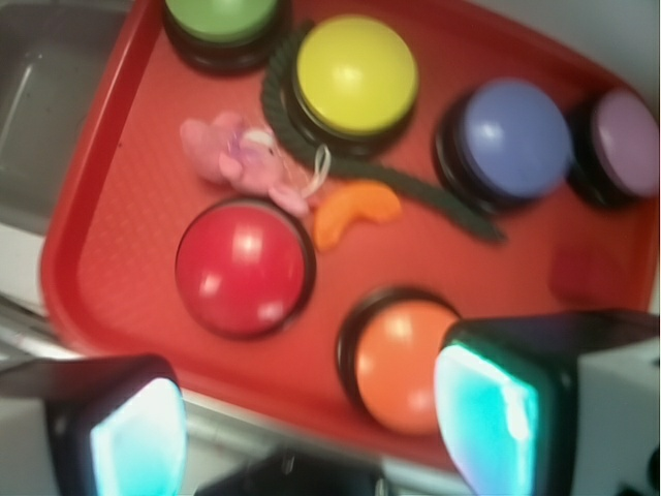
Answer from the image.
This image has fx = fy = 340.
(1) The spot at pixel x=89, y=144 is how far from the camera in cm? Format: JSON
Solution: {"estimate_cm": 20.1}
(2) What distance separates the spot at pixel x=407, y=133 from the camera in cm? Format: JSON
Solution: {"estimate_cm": 22.6}
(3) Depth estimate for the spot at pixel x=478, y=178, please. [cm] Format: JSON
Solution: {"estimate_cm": 20.3}
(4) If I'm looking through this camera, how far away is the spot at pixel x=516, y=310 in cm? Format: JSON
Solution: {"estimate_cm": 22.7}
